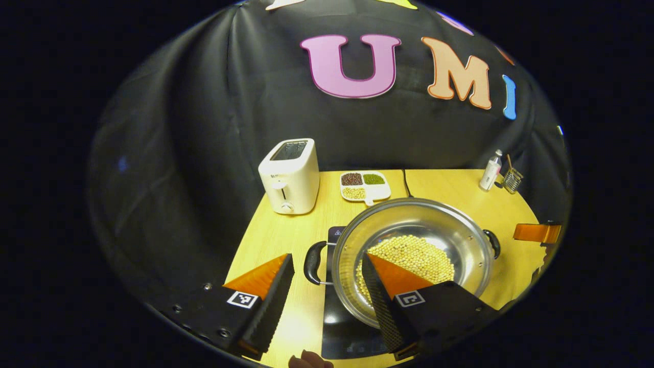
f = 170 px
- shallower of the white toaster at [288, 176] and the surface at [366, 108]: white toaster at [288, 176]
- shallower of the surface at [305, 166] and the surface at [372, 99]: surface at [305, 166]
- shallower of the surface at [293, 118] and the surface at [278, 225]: surface at [278, 225]
